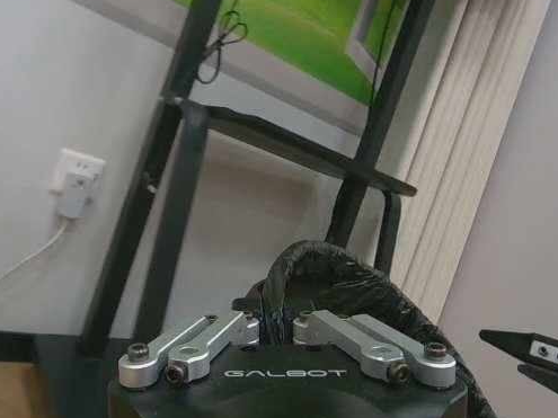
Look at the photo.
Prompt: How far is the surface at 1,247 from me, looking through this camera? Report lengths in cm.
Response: Depth: 79.1 cm.

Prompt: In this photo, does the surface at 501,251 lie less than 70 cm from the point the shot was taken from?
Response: No.

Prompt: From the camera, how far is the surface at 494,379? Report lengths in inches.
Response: Depth: 49.0 in.

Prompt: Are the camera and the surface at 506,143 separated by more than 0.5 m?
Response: Yes.

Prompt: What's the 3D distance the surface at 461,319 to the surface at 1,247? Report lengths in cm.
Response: Around 121.5 cm, point to point.

